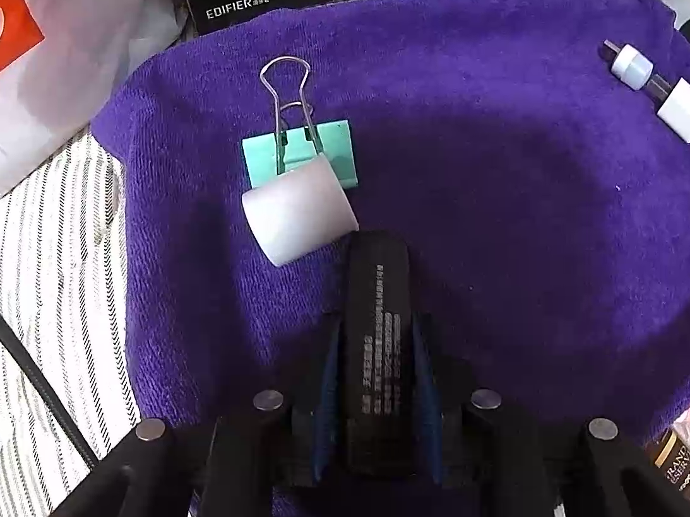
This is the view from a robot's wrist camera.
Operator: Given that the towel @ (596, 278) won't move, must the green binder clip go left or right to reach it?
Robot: right
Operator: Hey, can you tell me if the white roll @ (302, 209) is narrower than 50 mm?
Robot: yes
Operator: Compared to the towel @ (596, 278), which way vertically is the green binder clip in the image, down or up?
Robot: up
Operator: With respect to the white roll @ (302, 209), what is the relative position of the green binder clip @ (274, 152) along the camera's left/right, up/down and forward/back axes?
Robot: left 15 mm / up 22 mm / forward 19 mm
